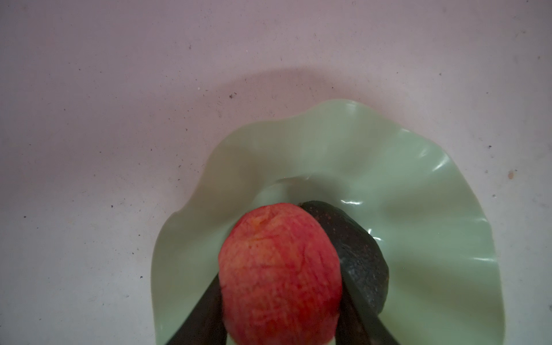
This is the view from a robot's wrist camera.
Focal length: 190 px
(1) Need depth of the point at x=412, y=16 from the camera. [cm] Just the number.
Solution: 18.9
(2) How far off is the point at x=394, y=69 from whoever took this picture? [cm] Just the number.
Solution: 18.8
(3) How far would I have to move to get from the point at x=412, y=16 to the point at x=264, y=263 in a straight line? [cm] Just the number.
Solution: 25.1
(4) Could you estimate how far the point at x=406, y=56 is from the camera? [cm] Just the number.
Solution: 18.9
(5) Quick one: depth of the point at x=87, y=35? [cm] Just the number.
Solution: 17.1
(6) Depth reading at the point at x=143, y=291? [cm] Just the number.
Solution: 17.4
